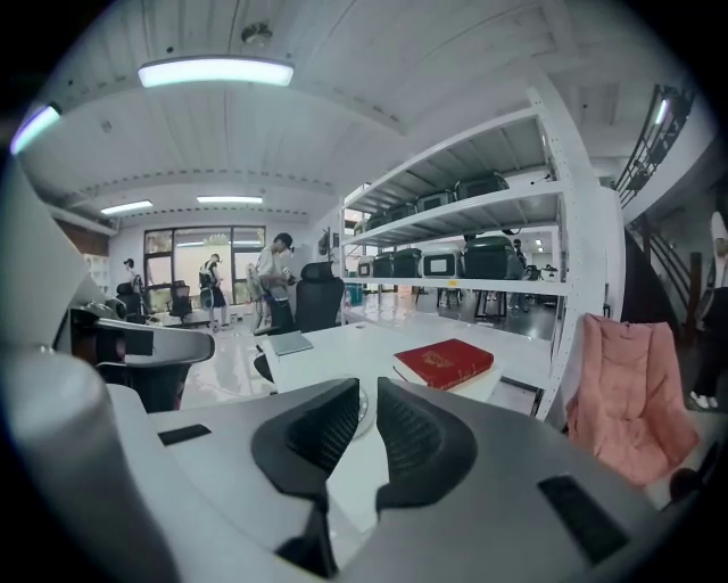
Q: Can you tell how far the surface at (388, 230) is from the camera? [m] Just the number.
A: 1.35
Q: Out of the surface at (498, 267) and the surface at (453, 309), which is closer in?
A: surface at (498, 267)
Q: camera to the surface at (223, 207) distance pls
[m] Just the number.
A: 3.52
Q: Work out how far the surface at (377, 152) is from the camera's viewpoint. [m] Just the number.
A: 2.21
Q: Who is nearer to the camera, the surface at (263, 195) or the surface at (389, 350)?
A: surface at (389, 350)
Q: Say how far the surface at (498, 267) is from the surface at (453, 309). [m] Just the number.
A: 3.49
